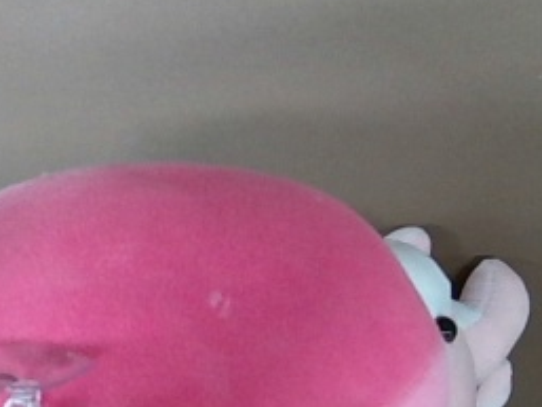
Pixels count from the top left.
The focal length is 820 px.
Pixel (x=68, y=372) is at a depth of 158mm.
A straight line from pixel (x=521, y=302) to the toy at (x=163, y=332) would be 323mm long.
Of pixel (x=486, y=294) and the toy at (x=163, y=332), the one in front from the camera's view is the toy at (x=163, y=332).
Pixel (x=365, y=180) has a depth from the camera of 484mm.
